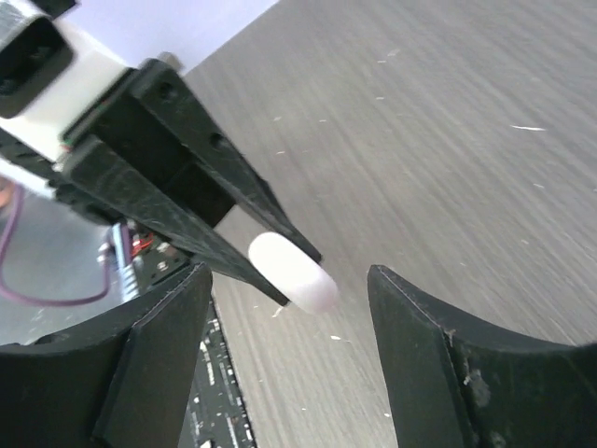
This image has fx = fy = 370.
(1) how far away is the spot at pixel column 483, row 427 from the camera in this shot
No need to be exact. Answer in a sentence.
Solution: The depth is 6 cm.
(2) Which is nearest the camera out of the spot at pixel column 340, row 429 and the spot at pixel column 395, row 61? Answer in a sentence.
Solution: The spot at pixel column 340, row 429 is nearer the lens.
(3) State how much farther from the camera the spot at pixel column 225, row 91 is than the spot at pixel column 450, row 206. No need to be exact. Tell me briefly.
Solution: About 21 cm further away.
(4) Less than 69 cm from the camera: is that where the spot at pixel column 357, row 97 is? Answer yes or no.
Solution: Yes.
